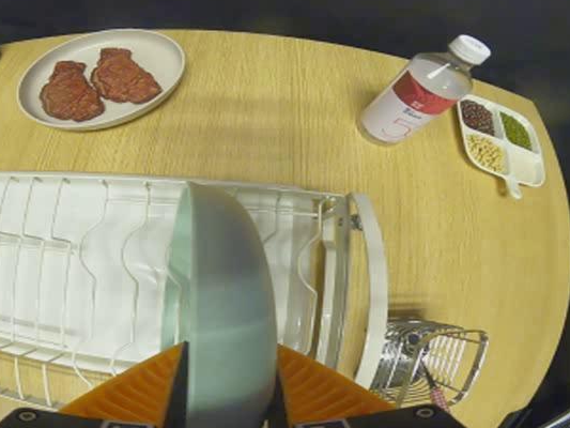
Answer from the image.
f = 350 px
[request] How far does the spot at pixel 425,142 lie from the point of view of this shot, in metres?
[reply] It's 0.387 metres away.
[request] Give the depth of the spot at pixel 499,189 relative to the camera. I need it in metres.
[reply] About 0.396 metres.
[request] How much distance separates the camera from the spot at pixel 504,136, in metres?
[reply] I'd estimate 0.403 metres.
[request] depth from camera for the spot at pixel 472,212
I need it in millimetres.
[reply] The depth is 382 millimetres.
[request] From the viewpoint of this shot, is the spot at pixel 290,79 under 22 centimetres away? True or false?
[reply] false
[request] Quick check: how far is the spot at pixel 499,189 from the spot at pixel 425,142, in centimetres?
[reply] I get 12.9 centimetres.
